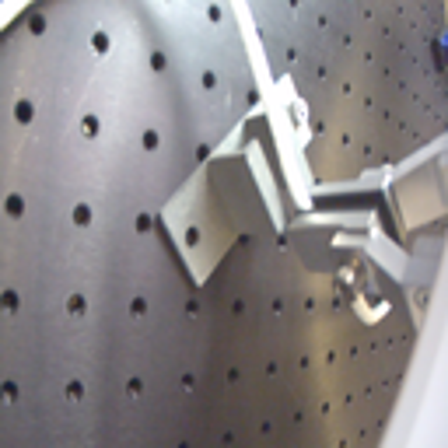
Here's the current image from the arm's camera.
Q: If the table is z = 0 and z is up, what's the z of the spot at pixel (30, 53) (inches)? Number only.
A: 0.0
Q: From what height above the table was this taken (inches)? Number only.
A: 5.3
